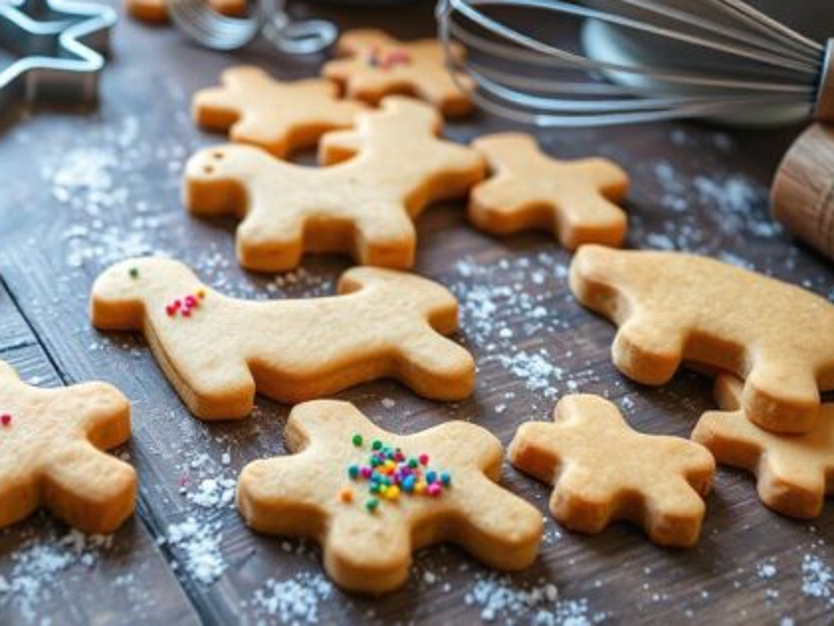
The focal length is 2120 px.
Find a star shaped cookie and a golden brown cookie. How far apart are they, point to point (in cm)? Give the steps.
Star shaped cookie: at (387, 496), depth ≈ 59.4 cm
Golden brown cookie: at (284, 337), depth ≈ 64.8 cm
Difference in the image plane ≈ 4.8 cm
Depth difference = 64.8 - 59.4 = 5.4 cm
Total distance = sqrt(difference in the image plane^2 + depth difference^2) = sqrt(4.8^2 + 5.4^2) = 7.2 cm
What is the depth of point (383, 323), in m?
0.658
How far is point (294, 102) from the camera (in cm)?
77.9
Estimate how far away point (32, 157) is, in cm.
75.2
